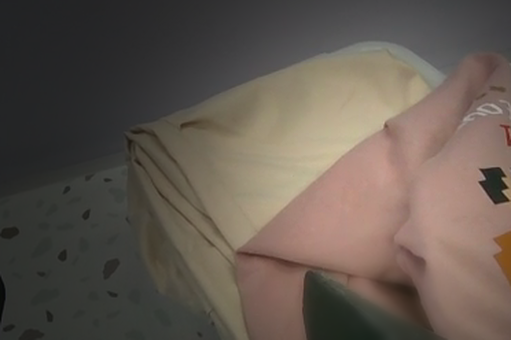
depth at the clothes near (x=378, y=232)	11.6 inches.
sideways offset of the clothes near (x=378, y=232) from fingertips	Right: 4.6 inches.
